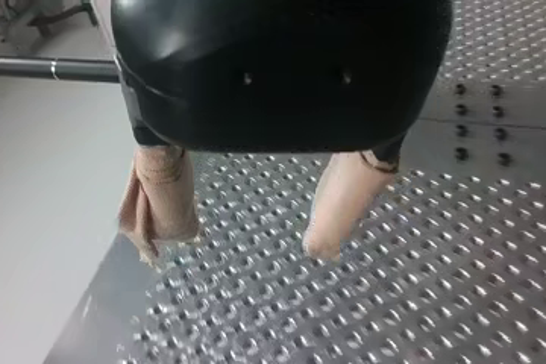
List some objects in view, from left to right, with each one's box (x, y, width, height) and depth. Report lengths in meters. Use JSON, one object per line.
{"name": "black screw", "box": [455, 147, 14, 14], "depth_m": 0.383}
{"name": "black screw", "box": [494, 127, 14, 14], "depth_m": 0.392}
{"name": "black screw", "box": [497, 153, 16, 14], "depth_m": 0.371}

